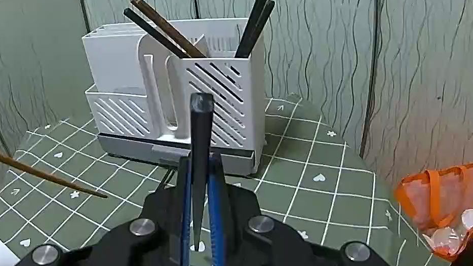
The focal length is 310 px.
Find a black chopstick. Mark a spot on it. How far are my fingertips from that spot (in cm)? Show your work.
Where the fingertips would meet: pixel (198, 177), depth ≈ 12.9 cm
Black chopstick: pixel (129, 13), depth ≈ 30.6 cm
Forward = object depth - fingertip depth = 30.6 - 12.9 = 17.7 cm
Right of the fingertips ≈ -6.8 cm
Down from the fingertips ≈ -11.5 cm
Straight-line distance = sqrt(forward^2 + right^2 + down^2) = sqrt(17.7^2 + (-6.8)^2 + (-11.5)^2) = 22.2 cm
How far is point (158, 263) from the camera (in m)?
0.071
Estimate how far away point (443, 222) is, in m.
0.465
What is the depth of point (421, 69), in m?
0.553
